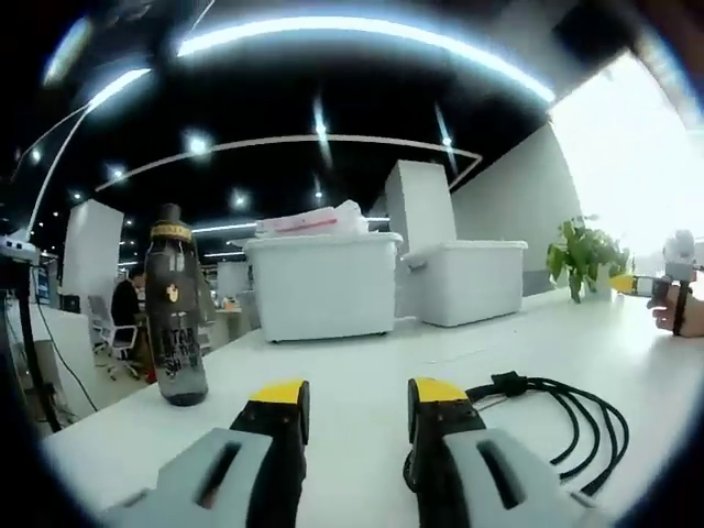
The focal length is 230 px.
Work out how far the point at <523, 222> is from the camera's viewpoint. Answer in m. Round it. 2.5 meters.
I need to know if the point at <530, 231> is closer than 1 meter to the camera. Answer yes or no. No.
Straight-line distance, the point at <468, 106> to the point at <219, 215>? Answer in m. Round it. 5.1 meters.
What's the camera depth reading for the point at <468, 106>? Answer in m. Round it. 2.1 meters.
Which of the point at <219, 215> and the point at <355, 309> is at the greater distance from the camera? The point at <219, 215>.
Which is closer to the camera if you compare the point at <411, 326> and the point at <190, 272>? The point at <190, 272>.
How far is it from the point at <411, 326> over to the point at <530, 231>? Answer in m. Round it. 2.7 meters.
